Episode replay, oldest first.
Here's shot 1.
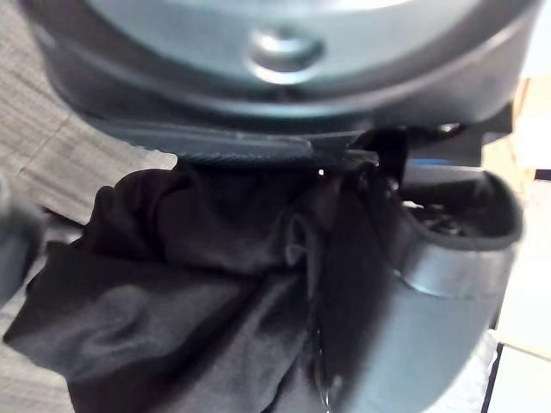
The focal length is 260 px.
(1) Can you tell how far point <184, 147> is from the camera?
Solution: About 3 inches.
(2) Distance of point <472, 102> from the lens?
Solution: About 2 inches.
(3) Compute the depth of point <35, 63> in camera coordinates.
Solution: About 20 inches.
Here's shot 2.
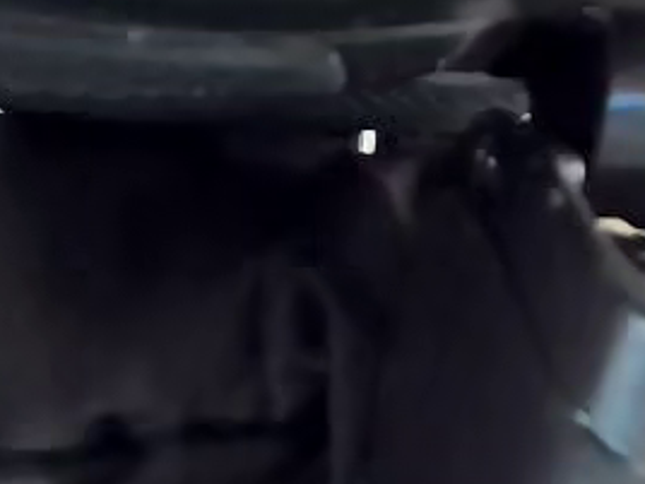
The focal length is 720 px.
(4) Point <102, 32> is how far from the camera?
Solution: About 2 inches.
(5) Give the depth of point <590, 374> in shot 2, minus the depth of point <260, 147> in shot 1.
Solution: -1 inch.
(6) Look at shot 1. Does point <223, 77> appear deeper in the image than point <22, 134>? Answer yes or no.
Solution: No.
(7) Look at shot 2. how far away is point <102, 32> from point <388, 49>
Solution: About 1 inch.
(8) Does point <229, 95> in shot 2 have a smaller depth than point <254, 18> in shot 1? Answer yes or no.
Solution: No.
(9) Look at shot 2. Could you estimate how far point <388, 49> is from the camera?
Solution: About 2 inches.
